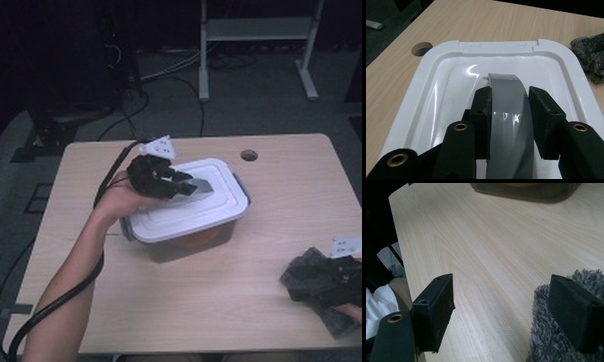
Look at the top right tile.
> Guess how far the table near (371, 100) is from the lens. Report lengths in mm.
around 323 millimeters
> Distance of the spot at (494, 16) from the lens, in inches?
around 17.7 inches
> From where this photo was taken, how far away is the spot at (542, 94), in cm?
around 8.9 centimeters
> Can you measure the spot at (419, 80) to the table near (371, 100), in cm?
around 21.9 centimeters
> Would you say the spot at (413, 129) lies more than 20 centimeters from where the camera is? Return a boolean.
false
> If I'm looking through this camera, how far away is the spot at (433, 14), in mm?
around 476 millimeters
